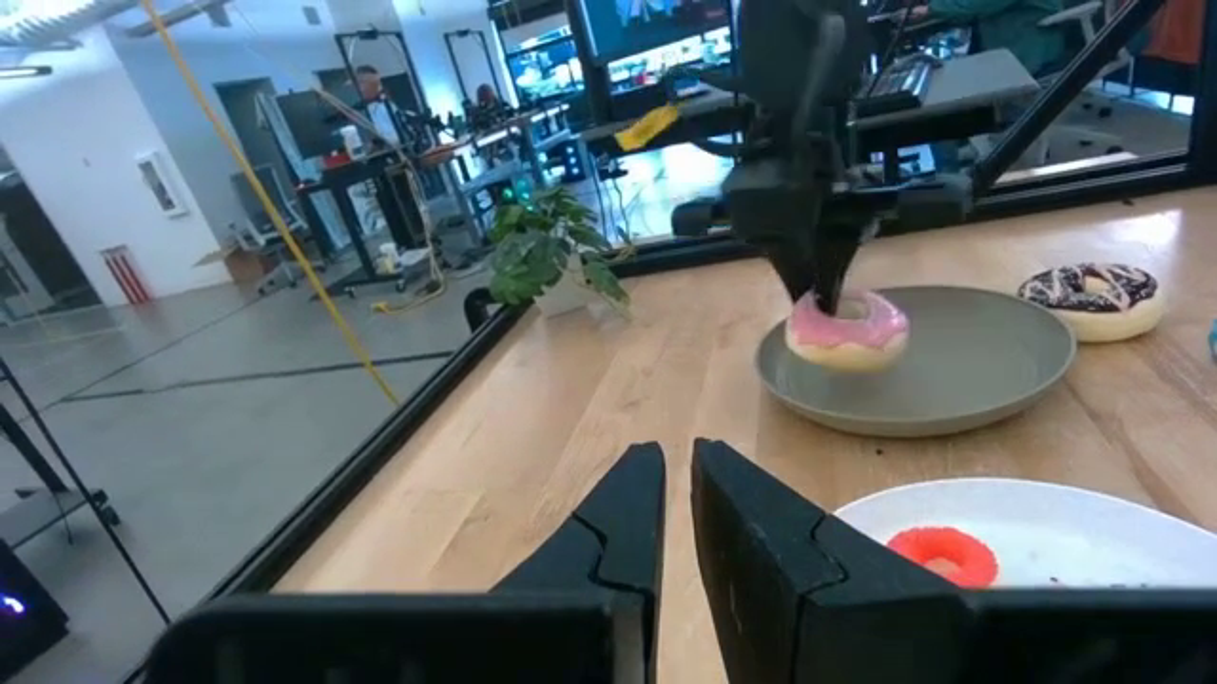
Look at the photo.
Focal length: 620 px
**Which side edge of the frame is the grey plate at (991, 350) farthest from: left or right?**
left

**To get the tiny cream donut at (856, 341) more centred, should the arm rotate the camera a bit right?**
yes

